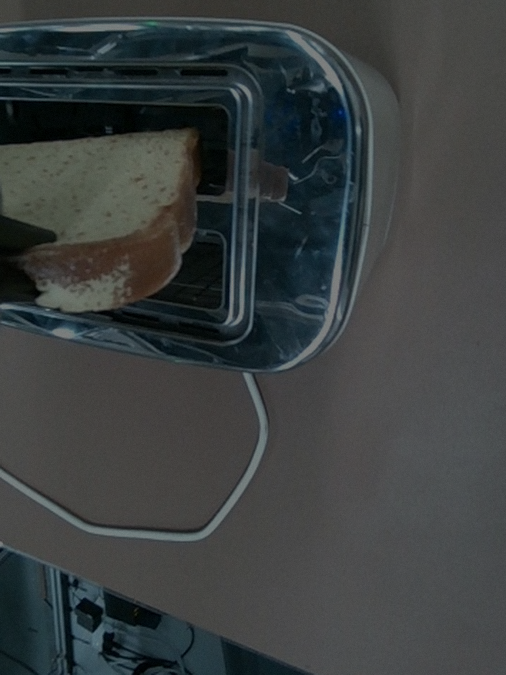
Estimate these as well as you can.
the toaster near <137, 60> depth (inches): 9
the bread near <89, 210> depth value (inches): 6
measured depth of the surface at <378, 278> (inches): 16
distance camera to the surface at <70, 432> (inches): 22
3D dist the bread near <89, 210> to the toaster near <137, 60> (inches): 4
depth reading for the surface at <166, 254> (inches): 6
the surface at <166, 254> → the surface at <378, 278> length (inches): 11
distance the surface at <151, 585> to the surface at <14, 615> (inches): 75
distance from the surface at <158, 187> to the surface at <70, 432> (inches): 17
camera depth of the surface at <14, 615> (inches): 84
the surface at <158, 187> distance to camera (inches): 7
